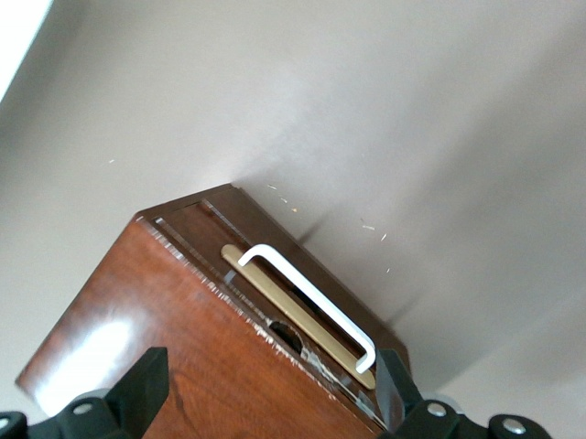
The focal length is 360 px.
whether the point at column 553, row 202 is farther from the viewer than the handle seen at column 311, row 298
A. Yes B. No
A.
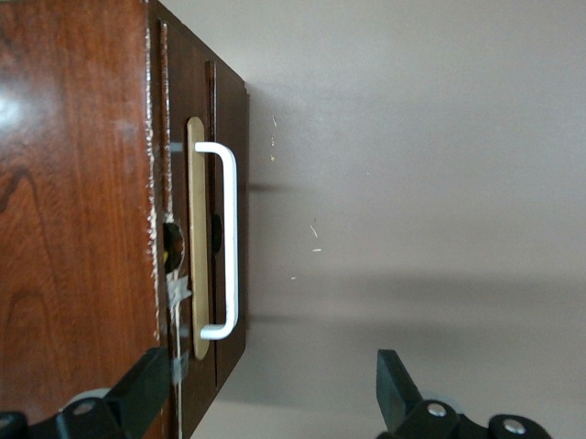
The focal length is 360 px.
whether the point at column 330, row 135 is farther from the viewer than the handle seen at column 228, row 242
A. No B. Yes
B.
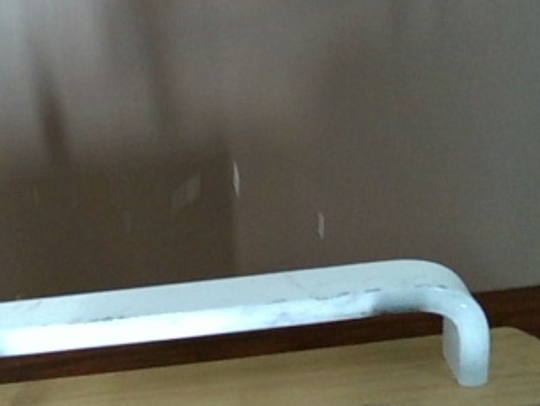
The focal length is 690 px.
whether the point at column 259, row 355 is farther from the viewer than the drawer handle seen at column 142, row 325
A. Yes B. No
A.
